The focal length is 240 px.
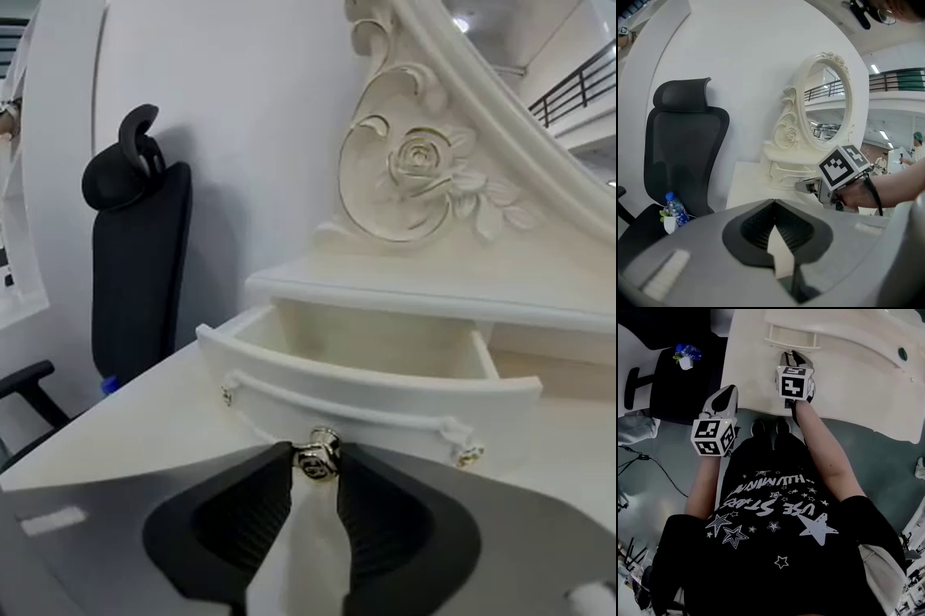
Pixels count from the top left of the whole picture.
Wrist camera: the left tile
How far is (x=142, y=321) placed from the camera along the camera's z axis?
38.1 centimetres

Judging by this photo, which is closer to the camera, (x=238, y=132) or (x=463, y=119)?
(x=463, y=119)

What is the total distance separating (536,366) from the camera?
0.180m

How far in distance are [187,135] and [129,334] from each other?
41.0 cm

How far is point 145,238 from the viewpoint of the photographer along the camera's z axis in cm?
37.6

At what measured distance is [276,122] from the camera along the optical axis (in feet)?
1.083

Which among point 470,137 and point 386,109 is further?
point 386,109

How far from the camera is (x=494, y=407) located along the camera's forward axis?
8.7 cm

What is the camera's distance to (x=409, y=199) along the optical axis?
0.217 m

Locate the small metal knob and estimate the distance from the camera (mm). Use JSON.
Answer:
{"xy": [320, 454], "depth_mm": 97}

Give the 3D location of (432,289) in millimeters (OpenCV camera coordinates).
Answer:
(77, -12, 140)

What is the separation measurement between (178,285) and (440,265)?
35.1cm

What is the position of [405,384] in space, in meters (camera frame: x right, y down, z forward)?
(0.041, 0.032, 0.095)

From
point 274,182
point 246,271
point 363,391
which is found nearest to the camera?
point 363,391

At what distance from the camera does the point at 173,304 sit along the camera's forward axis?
1.154 feet

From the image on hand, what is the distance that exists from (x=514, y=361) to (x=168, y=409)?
0.328m

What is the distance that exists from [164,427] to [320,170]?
0.354m

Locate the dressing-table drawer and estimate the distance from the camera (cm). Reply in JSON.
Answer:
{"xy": [372, 387], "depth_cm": 9.8}

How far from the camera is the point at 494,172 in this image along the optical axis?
0.586 feet
